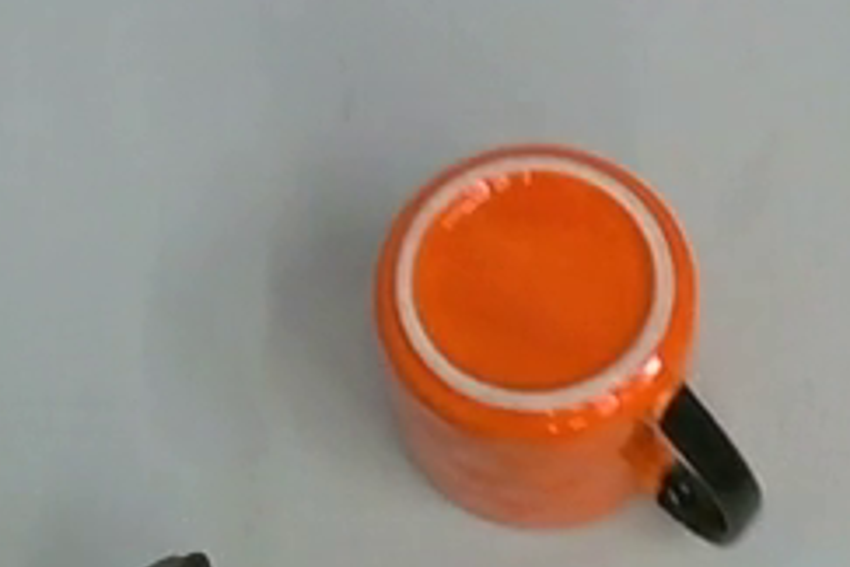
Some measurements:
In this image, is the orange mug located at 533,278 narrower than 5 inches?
yep
